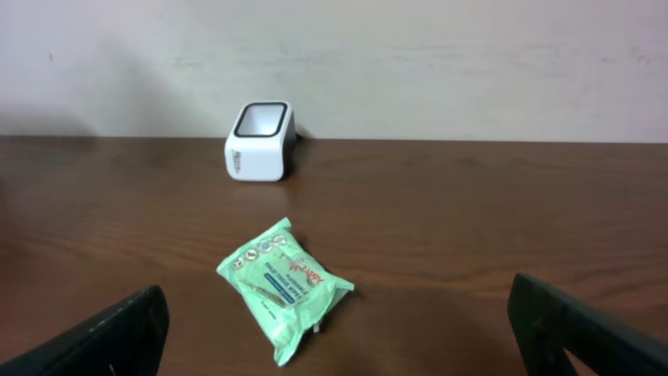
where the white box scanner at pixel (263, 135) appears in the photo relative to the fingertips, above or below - above
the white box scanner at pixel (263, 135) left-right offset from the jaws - left 9.9 cm
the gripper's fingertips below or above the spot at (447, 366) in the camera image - above
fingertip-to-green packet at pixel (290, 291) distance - 19.3 cm
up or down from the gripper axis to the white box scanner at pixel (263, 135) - down
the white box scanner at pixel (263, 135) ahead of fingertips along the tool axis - 39.6 cm
